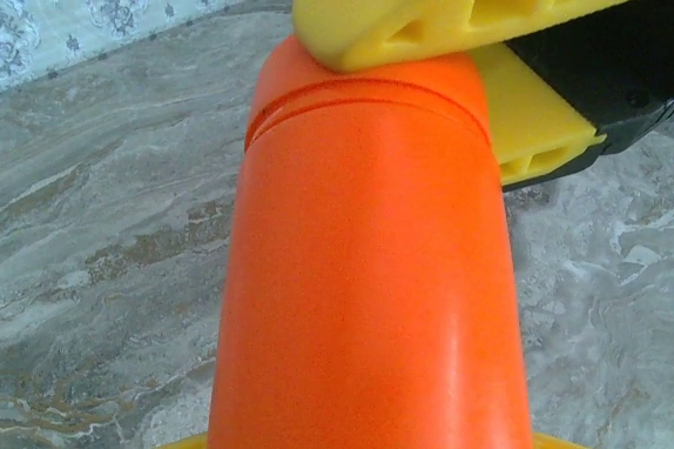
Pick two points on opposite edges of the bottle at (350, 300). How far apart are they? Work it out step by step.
True size: about 4.6 cm
Opposite edges: (224, 300), (516, 300)
Apparent size = 516 - 224 = 292 px
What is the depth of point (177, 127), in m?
0.377
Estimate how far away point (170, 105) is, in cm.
39.5
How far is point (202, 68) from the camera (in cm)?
44.2
